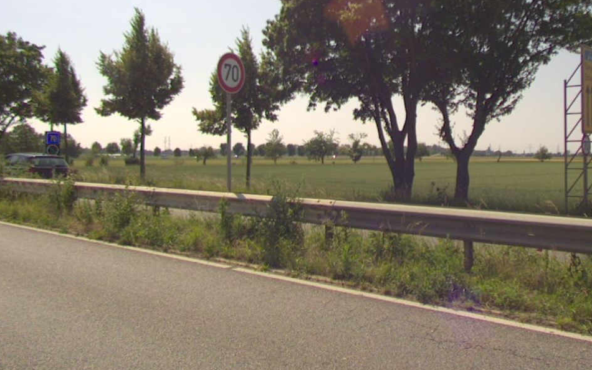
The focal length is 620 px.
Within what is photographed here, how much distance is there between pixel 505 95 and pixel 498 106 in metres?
1.19

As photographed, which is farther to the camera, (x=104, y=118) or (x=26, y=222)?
(x=104, y=118)

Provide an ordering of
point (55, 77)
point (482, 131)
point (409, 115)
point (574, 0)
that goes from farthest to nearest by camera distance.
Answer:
point (55, 77)
point (409, 115)
point (482, 131)
point (574, 0)

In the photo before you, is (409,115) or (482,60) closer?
(482,60)

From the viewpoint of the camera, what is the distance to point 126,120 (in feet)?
132

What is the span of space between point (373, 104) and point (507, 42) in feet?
27.1

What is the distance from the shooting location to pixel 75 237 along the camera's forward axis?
10732mm

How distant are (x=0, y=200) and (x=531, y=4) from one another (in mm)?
16269

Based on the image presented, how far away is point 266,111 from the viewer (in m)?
32.4

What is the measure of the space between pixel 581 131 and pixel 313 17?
9.90 meters

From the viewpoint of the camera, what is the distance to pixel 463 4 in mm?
18236

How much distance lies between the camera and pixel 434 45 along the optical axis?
77.4ft

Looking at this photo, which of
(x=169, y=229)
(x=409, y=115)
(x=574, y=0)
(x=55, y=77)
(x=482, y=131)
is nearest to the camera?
(x=169, y=229)

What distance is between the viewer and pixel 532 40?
19.3 m

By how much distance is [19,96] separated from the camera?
52.9 meters

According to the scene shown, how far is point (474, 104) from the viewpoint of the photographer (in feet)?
71.1

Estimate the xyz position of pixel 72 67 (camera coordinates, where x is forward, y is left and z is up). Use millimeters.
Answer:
(47662, 16810, 8698)

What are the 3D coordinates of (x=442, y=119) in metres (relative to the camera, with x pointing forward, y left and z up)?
(21.22, -5.10, 2.19)

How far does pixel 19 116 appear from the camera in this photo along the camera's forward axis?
5428 centimetres

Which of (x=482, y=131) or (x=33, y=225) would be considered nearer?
(x=33, y=225)

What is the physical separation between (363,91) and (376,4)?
583 centimetres

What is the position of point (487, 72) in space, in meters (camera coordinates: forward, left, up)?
(20.04, -6.38, 3.62)

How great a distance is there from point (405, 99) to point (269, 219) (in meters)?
17.2
